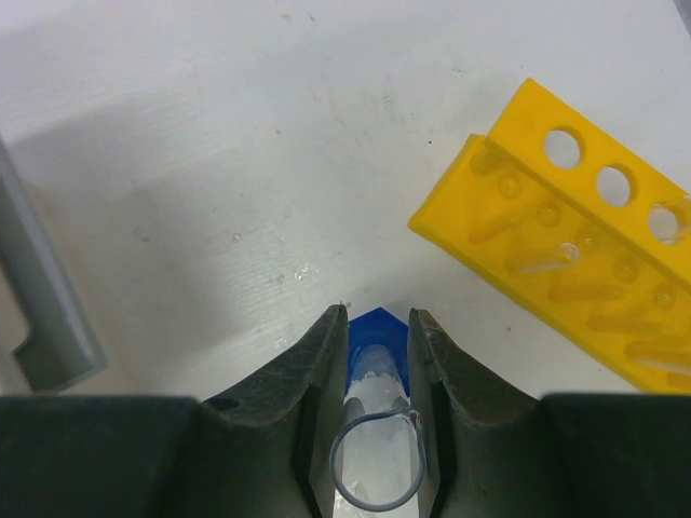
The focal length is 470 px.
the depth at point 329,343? 109 millimeters
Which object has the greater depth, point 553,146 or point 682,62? point 682,62
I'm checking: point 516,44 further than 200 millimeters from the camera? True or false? true
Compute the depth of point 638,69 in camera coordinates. 324 millimeters
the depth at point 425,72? 318 millimeters
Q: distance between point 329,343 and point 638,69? 345 millimeters
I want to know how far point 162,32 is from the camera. 315 millimeters
